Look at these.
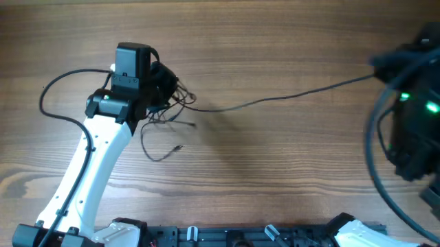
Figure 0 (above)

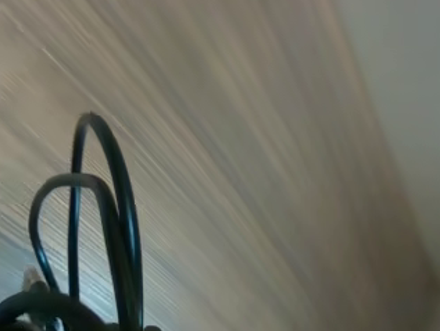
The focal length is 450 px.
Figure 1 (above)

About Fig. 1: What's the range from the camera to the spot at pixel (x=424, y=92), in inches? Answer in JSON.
{"answer_in": 21.8}
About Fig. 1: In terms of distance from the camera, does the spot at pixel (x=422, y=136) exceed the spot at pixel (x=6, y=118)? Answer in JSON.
{"answer": true}
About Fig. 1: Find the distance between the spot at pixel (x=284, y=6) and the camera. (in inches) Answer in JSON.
{"answer_in": 17.7}
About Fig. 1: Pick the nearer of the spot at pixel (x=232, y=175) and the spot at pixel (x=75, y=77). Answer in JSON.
{"answer": "spot at pixel (x=75, y=77)"}
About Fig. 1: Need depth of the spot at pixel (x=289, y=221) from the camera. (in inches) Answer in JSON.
{"answer_in": 20.0}
